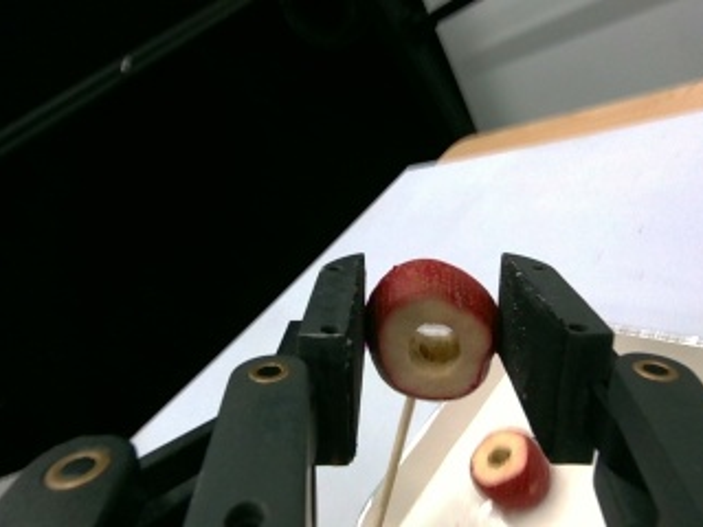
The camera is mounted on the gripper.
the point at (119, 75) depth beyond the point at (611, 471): 94.4 centimetres.
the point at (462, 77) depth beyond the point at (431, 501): 144.8 centimetres.
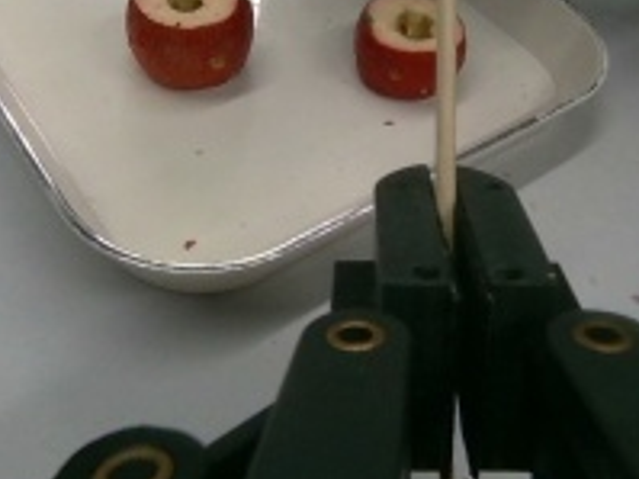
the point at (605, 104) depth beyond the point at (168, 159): 3.6 centimetres.
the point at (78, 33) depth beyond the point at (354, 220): 4.6 centimetres.
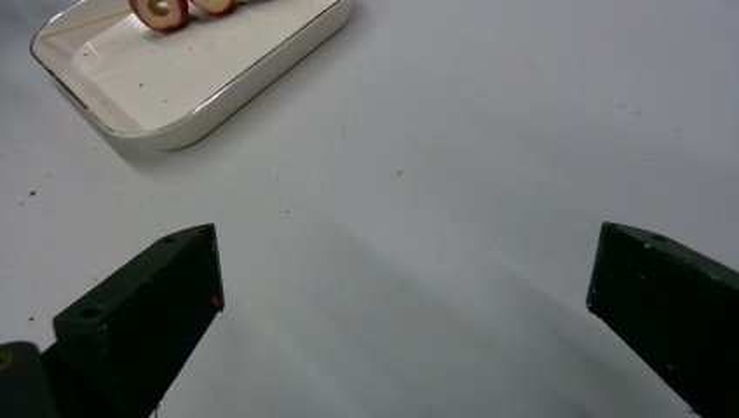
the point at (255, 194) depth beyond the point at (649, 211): 3.0 centimetres.
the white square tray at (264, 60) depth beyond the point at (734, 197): 4.8 centimetres.
